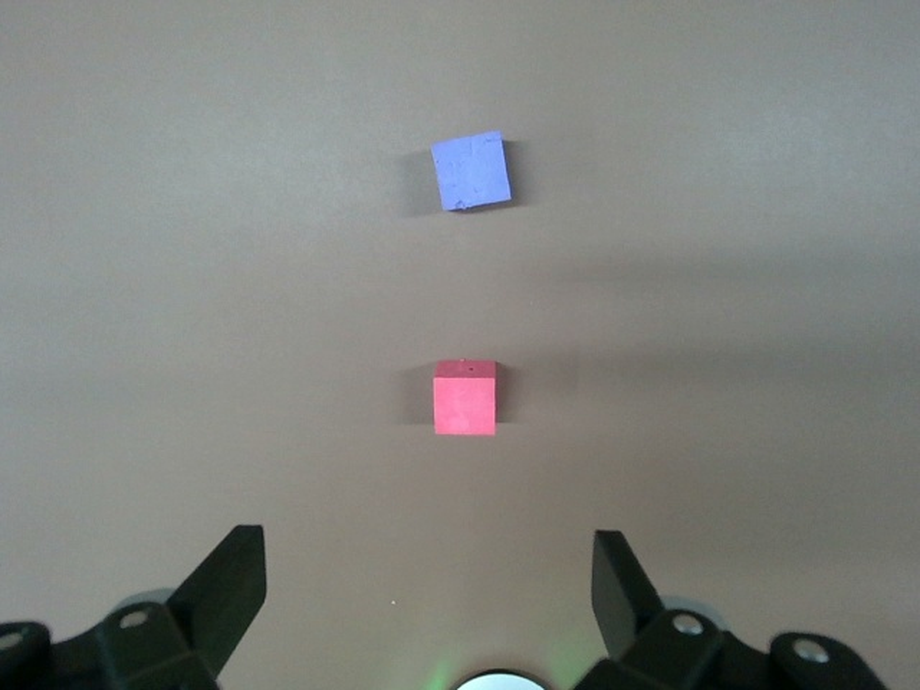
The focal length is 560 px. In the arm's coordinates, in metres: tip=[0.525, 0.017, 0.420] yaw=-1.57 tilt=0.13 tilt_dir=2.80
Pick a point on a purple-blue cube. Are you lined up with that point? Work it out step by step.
Purple-blue cube: pixel (472, 170)
Where the gripper would land: (472, 326)
Error right in the picture: about 0.004 m
Error up in the picture: about 0.149 m
Picture right, in the arm's axes = (cos(yaw), sin(yaw)) = (cos(-1.57), sin(-1.57)) = (0.001, -1.000)
Picture up, in the arm's axes = (-sin(yaw), cos(yaw)) = (1.000, 0.001)
Move = error right * picture right + error up * picture up = 0.004 * (0.001, -1.000) + 0.149 * (1.000, 0.001) = (0.149, -0.004) m
Target = tip + move = (0.525, 0.017) + (0.149, -0.004) = (0.674, 0.013) m
Length of the move = sqrt(0.149^2 + (-0.004)^2) = 0.149 m
Lined up (within 0.02 m)? 0.149 >= 0.02, so no
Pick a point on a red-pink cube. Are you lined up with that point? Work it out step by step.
Red-pink cube: pixel (466, 396)
Where the gripper would land: (472, 326)
Error right in the picture: about -0.005 m
Error up in the picture: about -0.059 m
Picture right, in the arm's axes = (cos(yaw), sin(yaw)) = (cos(-1.57), sin(-1.57)) = (0.001, -1.000)
Picture up, in the arm's axes = (-sin(yaw), cos(yaw)) = (1.000, 0.001)
Move = error right * picture right + error up * picture up = -0.005 * (0.001, -1.000) + (-0.059) * (1.000, 0.001) = (-0.059, 0.005) m
Target = tip + move = (0.525, 0.017) + (-0.059, 0.005) = (0.466, 0.022) m
Length of the move = sqrt((-0.059)^2 + 0.005^2) = 0.059 m
Lined up (within 0.02 m)? 0.059 >= 0.02, so no
